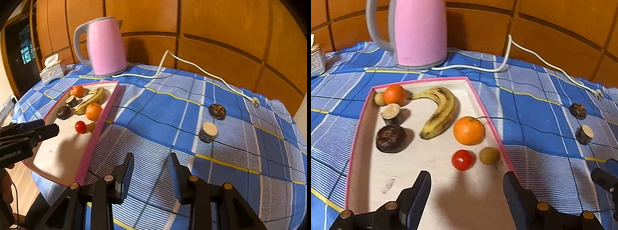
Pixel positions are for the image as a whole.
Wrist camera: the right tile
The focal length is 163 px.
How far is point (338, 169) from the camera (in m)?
0.172
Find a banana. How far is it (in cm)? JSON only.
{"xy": [441, 111], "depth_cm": 23.1}
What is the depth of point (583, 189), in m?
0.195
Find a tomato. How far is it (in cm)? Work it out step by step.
Position in the image: (462, 160)
Opposite edges: (452, 156), (474, 164)
Span in the image = sqrt((474 - 452)**2 + (164 - 156)**2) = 23 px
True span ~ 2.8 cm
Depth = focal length * true span / span in the image = 163 * 2.8 / 23 = 19.8 cm
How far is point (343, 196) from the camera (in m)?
0.149
